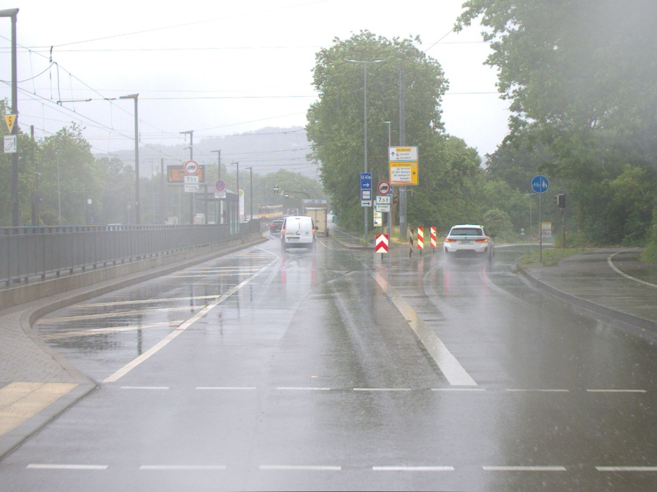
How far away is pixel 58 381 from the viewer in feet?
41.9

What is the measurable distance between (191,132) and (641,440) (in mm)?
47066

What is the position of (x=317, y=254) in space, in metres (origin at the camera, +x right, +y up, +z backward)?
(-0.54, -0.43, -70.45)

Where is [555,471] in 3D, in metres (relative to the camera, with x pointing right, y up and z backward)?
(1.40, -1.39, -8.68)

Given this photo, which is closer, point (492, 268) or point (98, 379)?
point (98, 379)

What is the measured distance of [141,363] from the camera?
1481 cm

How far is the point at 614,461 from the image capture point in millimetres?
9060

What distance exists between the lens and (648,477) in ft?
27.6

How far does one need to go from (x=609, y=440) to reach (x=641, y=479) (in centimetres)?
138

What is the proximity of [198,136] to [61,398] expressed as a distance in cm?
4462

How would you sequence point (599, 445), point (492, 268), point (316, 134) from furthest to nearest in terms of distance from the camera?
point (316, 134), point (492, 268), point (599, 445)

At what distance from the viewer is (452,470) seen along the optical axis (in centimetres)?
857

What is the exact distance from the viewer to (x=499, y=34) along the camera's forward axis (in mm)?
42506

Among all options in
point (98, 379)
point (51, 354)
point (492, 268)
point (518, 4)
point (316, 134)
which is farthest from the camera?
point (316, 134)

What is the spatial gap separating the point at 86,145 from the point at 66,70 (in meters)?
0.58

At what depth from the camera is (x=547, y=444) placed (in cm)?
963

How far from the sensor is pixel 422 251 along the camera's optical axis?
6074 centimetres

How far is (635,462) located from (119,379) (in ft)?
18.4

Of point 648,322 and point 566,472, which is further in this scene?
point 648,322

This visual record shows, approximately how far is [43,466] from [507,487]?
2.84 m

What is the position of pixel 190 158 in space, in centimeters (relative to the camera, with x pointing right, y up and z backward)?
(-549, 344, -5587)

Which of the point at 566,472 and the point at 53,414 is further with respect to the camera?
the point at 53,414

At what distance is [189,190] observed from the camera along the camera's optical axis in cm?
5587
